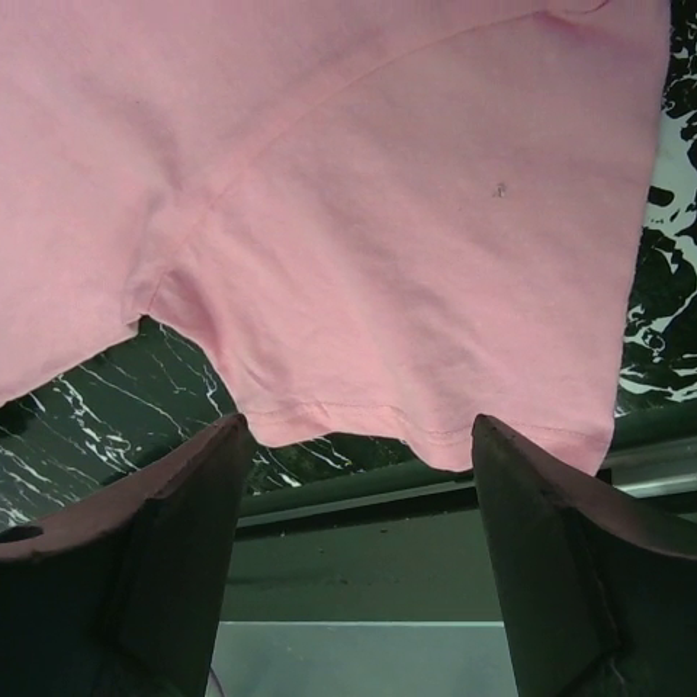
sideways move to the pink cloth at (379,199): Right: 0.007 m
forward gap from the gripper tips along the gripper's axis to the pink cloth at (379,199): 0.079 m
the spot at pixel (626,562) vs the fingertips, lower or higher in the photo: Lower
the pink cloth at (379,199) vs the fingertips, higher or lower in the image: Higher
